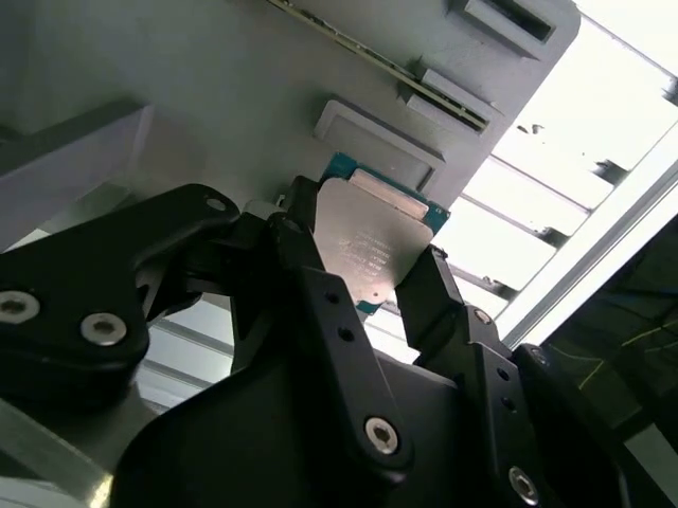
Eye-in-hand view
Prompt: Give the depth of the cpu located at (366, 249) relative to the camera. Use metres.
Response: roughly 0.145 m

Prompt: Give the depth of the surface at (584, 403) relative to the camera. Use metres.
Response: roughly 0.098 m

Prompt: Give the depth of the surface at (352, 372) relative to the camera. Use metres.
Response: roughly 0.070 m

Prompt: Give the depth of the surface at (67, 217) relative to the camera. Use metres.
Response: roughly 0.216 m

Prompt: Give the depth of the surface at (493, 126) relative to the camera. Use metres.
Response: roughly 0.182 m

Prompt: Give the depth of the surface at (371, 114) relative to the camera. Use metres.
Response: roughly 0.181 m

